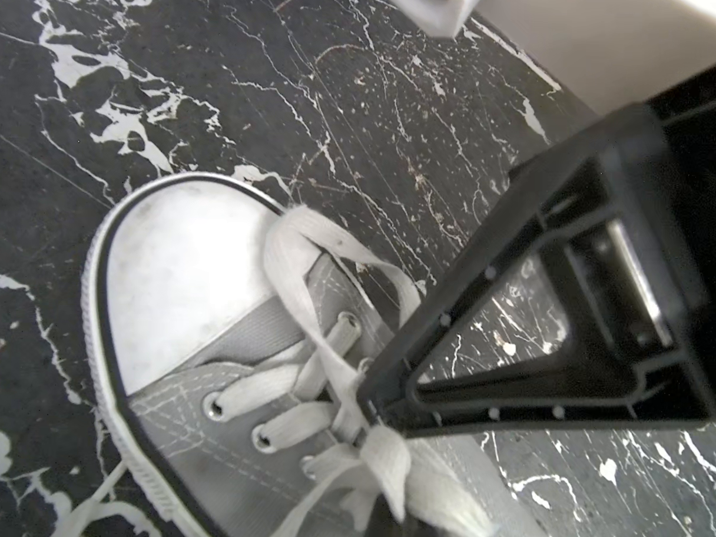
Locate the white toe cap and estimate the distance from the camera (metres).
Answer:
[181, 275], 0.122 metres

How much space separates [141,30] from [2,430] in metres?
0.166

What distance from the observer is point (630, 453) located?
0.182 m

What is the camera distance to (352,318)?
125 millimetres

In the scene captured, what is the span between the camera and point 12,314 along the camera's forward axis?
0.480 feet

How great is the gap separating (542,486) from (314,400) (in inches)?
4.75

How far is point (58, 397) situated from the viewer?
14.0cm

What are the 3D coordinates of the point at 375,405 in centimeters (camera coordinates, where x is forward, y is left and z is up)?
(11.2, -0.5, -3.7)

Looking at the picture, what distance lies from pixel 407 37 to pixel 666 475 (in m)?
0.277

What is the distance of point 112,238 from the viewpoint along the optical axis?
0.417 ft

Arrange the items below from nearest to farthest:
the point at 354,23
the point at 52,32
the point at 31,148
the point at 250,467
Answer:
the point at 250,467 → the point at 31,148 → the point at 52,32 → the point at 354,23

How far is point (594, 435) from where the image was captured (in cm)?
18.0

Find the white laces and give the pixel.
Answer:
[433,497]

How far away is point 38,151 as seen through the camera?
0.558 ft

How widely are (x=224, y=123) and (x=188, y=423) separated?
0.432 feet

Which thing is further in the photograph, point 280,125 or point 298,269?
point 280,125

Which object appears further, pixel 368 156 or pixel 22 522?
pixel 368 156

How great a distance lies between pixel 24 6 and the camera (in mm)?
193

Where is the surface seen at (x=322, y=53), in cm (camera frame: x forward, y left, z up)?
(22.9, 1.8, 11.1)
